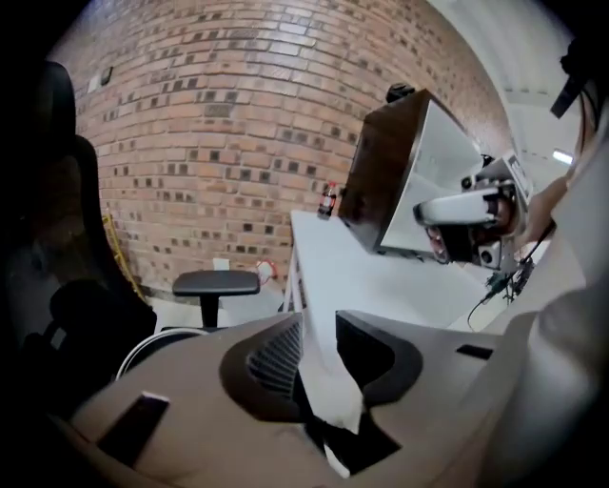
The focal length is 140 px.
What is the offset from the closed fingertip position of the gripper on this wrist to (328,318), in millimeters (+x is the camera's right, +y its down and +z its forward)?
(14, 75, 104)

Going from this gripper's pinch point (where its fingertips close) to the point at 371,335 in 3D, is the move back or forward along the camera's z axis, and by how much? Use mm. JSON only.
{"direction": "back", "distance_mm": 44}

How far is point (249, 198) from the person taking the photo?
57.2cm

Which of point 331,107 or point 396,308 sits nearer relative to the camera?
point 396,308

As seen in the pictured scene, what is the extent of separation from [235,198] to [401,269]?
2.213 ft

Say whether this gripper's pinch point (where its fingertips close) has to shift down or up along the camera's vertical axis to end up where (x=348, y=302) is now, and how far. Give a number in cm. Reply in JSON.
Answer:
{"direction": "down", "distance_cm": 6.5}

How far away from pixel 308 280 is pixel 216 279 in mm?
261

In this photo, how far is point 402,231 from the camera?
1.283 ft

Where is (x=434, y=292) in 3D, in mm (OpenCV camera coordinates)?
(339, 151, 326)

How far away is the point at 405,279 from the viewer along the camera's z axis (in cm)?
34.9

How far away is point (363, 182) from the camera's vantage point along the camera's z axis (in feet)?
1.611

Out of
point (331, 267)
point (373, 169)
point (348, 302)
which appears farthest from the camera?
point (373, 169)

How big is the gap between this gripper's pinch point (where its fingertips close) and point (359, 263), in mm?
283

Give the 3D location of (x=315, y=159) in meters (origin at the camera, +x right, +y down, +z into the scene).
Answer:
(0.002, -0.330, 0.553)

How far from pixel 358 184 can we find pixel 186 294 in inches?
25.94

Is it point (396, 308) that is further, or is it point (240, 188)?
point (240, 188)

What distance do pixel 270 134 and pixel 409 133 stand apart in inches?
18.60

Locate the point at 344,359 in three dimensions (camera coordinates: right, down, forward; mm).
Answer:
(23, 93, 91)

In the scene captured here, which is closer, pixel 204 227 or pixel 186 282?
pixel 186 282

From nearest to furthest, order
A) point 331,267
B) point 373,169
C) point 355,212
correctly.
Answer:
point 331,267 → point 373,169 → point 355,212

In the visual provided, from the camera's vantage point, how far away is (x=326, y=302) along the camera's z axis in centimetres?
24.2

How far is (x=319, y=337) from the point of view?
183 mm

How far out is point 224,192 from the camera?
0.531 metres

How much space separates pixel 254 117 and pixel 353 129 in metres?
0.401

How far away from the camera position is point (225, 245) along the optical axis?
645 mm

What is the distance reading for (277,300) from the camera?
0.608 meters

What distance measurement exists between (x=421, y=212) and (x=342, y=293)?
200mm
